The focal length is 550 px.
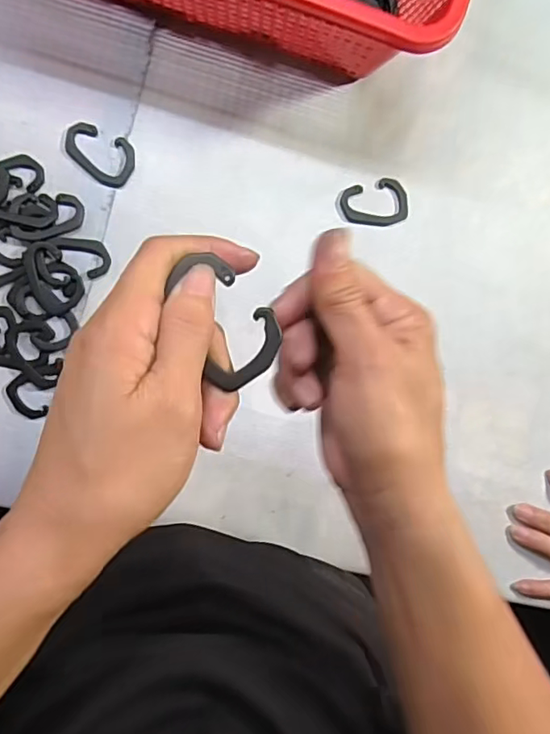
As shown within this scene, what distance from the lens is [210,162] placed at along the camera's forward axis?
1.375 feet

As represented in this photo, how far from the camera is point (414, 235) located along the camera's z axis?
1.448ft

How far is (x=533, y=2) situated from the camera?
439 millimetres

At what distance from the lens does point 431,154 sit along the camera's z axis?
436 mm

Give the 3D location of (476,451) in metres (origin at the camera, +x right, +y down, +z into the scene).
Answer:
(0.167, 0.070, 0.454)

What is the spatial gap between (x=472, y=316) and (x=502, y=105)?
0.554 ft

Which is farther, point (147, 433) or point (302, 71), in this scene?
point (302, 71)

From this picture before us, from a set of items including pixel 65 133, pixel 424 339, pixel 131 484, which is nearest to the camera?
pixel 131 484

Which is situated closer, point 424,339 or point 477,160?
point 424,339

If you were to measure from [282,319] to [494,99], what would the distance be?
0.338m

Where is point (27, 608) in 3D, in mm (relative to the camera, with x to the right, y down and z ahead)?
(-76, 74, 168)

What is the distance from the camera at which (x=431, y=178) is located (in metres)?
0.435

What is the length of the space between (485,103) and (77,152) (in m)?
0.321

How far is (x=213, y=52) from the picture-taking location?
1.359ft

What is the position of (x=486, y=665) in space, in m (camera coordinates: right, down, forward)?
(0.085, 0.119, 0.219)

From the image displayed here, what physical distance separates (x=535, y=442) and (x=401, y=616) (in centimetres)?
29.1

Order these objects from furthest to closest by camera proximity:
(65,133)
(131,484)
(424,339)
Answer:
(65,133) > (424,339) > (131,484)

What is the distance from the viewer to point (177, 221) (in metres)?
0.419

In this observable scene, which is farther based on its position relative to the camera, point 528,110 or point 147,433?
point 528,110

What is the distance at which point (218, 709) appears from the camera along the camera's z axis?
227 millimetres

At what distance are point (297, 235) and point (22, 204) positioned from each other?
206mm

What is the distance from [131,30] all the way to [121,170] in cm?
10.2

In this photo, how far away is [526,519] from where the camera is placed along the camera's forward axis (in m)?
0.459
